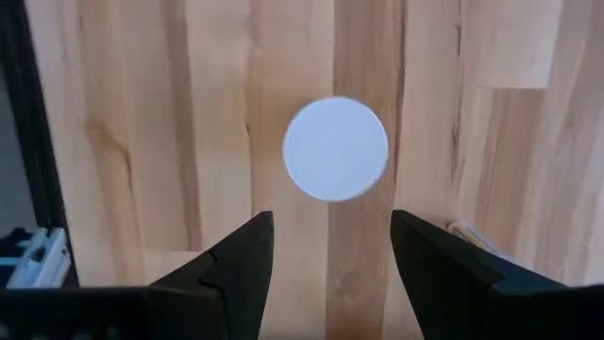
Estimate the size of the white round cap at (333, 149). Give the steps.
Actual size ≈ 4.4 cm
Opposite edges: (286, 165), (385, 132)
Size in pixels = √((385 - 286)² + (165 - 132)²) = 104 px
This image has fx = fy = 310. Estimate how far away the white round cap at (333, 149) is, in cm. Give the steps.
Distance = focal length × actual size / size in pixels = 310 × 4.4 / 104 = 13.1 cm
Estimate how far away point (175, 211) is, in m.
0.209
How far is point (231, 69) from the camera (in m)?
0.186
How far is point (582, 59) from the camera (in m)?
0.183
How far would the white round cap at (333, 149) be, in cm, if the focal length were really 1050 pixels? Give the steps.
Distance = focal length × actual size / size in pixels = 1050 × 4.4 / 104 = 44.4 cm
